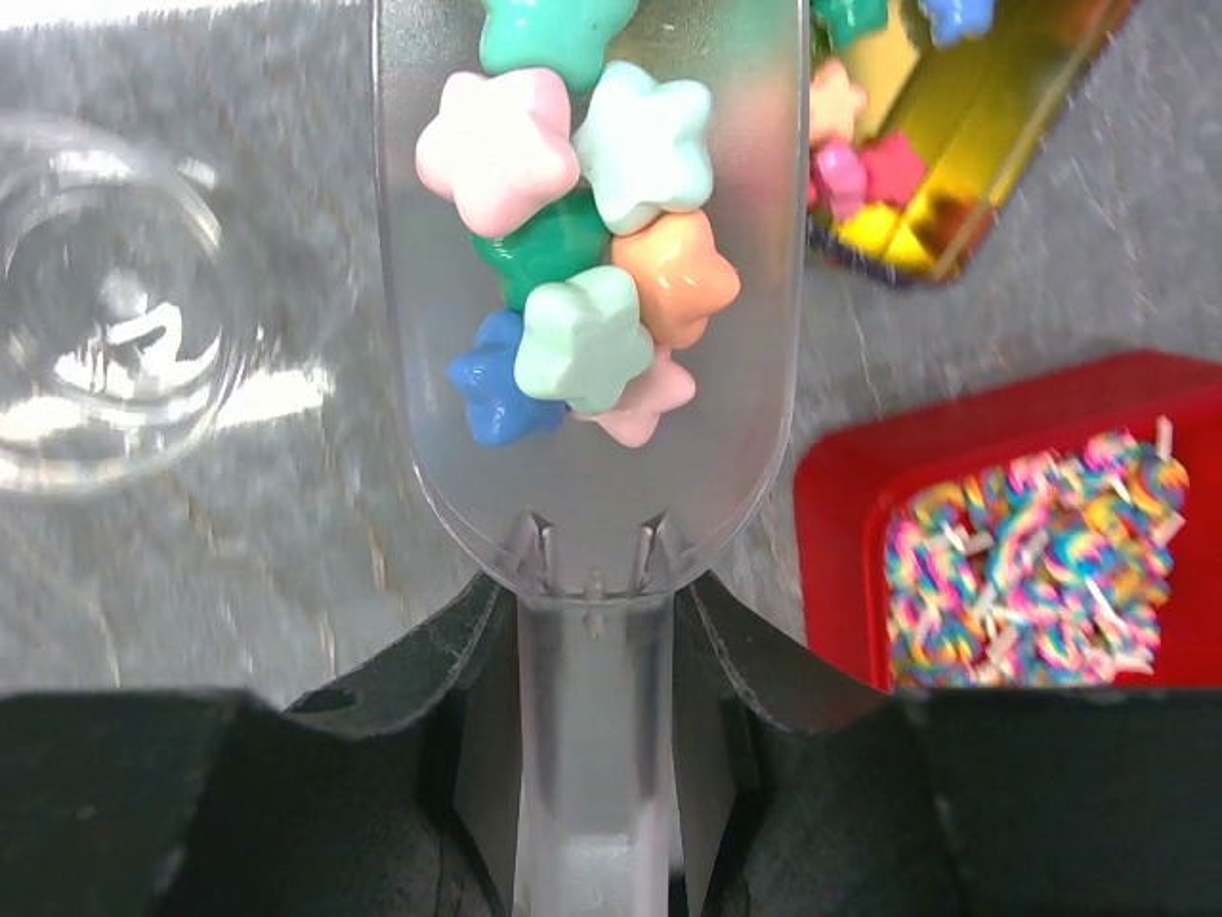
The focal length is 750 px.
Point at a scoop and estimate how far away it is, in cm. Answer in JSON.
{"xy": [583, 524], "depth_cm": 10.8}
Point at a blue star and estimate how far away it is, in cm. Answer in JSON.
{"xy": [503, 415], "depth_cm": 10.2}
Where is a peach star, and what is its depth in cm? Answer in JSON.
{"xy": [837, 100], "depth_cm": 19.3}
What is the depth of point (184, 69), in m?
0.206
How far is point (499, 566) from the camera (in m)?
0.110
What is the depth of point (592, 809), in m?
0.118
